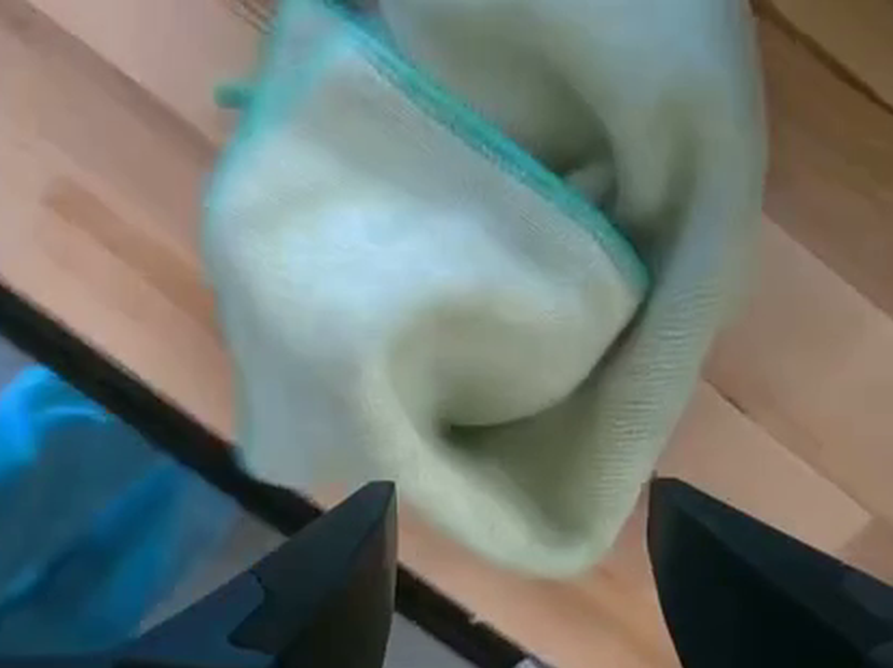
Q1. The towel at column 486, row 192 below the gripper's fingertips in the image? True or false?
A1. False.

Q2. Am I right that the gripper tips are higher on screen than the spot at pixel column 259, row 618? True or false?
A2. True.

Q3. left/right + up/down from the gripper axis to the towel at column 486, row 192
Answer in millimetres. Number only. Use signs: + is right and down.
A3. [-4, -41]

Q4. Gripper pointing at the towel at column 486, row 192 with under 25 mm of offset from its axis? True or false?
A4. False.

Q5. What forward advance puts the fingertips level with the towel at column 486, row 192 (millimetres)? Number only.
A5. 77

